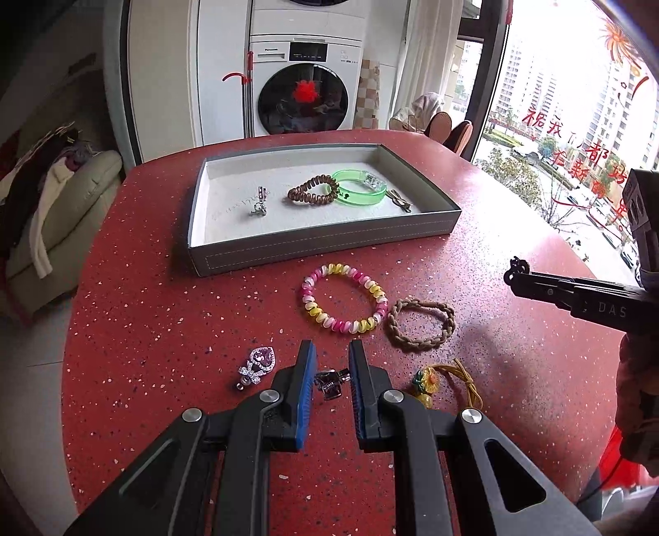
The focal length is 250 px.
Query: How much is the distance from the red table at 164,330 to the small silver clip at 259,203?
Result: 0.171 meters.
Query: Compute the depth difference, the tray at 325,243 minus the red table at 164,330.
Result: 0.059 meters.
Query: How much distance lies between the heart brooch at 259,363 and the silver star clip at 329,381, point to point?
Result: 0.062 meters.
Query: From where the camera is, is the small silver clip at 259,203 the more distant one compared to the heart brooch at 259,363?
Result: Yes.
